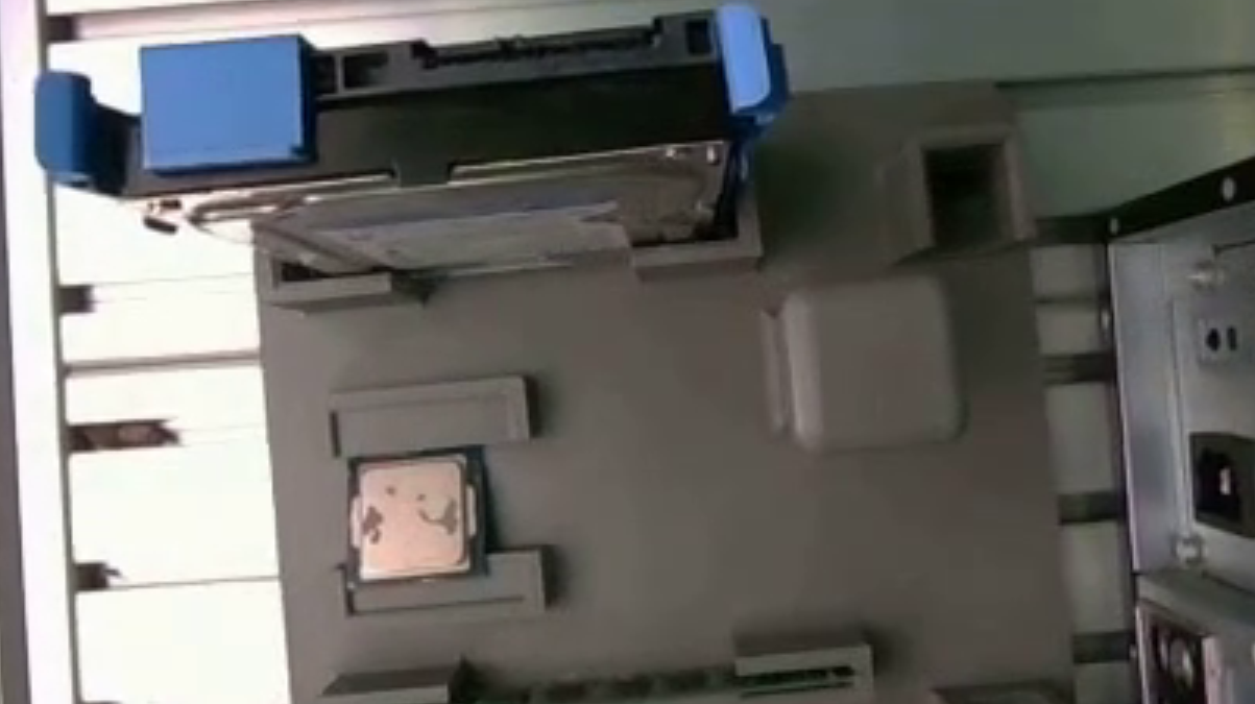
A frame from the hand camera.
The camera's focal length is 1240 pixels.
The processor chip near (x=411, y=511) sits 33.7 cm from the camera.
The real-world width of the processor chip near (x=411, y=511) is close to 3.4 cm.
